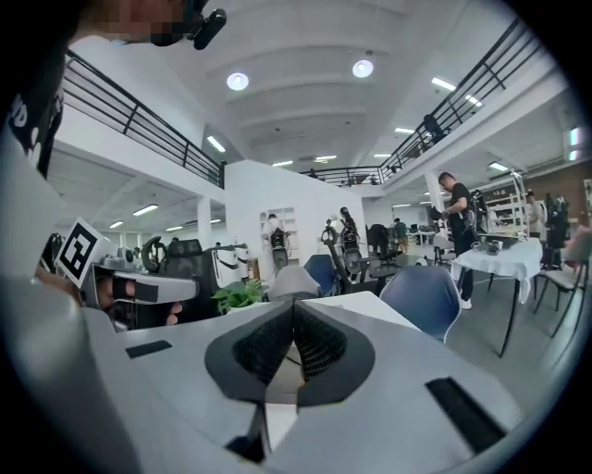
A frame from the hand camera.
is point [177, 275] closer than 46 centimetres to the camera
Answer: No.
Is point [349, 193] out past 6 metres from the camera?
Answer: No.
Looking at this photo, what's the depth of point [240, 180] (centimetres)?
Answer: 377.5 centimetres.
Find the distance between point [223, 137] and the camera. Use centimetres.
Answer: 434.3 centimetres.
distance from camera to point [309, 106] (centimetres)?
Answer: 402.0 centimetres.
